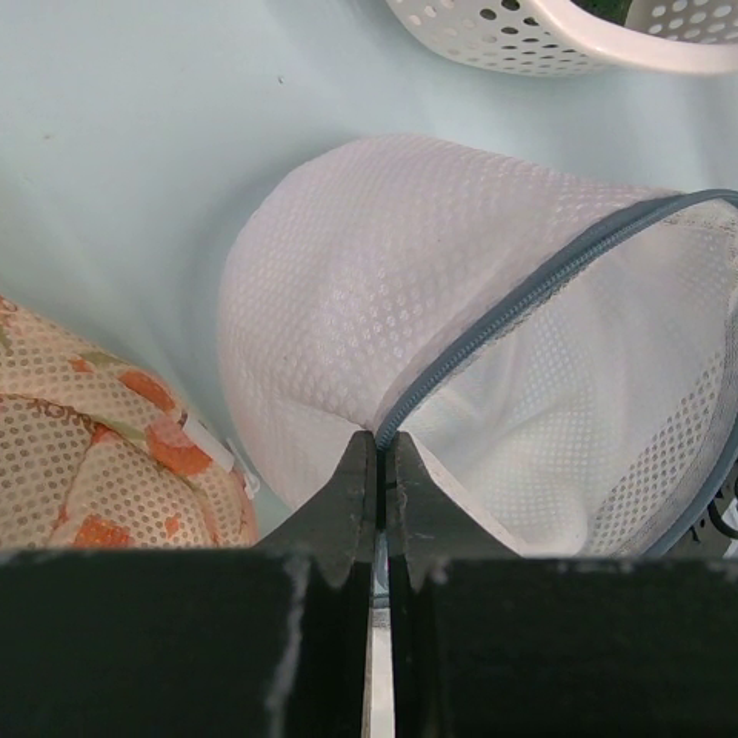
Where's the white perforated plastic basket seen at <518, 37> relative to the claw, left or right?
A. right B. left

A

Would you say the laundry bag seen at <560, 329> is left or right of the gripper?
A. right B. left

A

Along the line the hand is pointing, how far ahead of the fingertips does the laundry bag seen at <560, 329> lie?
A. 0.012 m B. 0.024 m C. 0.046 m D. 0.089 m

D

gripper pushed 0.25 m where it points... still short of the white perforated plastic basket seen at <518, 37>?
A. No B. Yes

A

